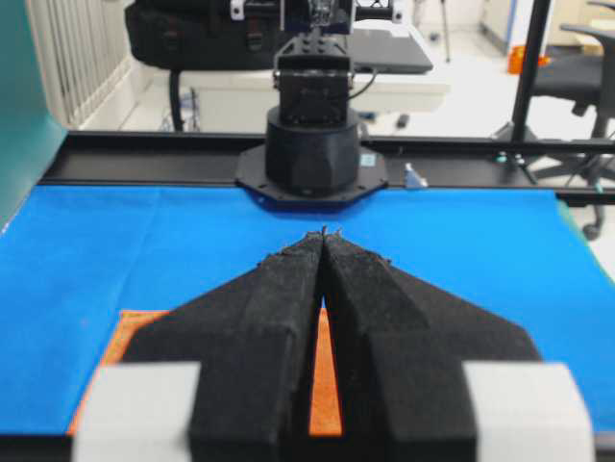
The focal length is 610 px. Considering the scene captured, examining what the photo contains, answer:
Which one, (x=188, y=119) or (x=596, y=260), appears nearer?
(x=596, y=260)

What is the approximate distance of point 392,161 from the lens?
913mm

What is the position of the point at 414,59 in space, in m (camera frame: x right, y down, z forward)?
(0.267, -0.379, 1.380)

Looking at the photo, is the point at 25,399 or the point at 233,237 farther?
the point at 233,237

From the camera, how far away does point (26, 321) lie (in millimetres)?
589

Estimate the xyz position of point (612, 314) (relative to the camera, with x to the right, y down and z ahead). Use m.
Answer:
(0.315, 0.087, 0.606)

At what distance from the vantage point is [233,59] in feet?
4.39

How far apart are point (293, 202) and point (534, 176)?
15.04 inches

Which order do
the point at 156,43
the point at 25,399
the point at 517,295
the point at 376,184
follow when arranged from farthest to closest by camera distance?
1. the point at 156,43
2. the point at 376,184
3. the point at 517,295
4. the point at 25,399

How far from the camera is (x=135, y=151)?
37.11 inches

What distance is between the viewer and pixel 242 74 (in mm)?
1363

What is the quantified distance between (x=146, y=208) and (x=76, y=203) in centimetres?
9.5

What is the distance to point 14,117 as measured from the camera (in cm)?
78.7

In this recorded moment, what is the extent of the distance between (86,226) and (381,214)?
0.37 meters

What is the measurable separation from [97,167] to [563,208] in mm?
646

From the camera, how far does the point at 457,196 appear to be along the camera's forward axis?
2.671 ft

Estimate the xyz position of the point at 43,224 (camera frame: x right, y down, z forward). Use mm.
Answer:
(-311, -3, 750)

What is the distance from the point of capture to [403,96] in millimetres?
1323

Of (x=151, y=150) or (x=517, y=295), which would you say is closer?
(x=517, y=295)

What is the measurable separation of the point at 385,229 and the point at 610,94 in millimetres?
1507

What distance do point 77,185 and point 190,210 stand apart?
0.595 feet

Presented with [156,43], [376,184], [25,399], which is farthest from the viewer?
[156,43]

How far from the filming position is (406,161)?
35.92 inches
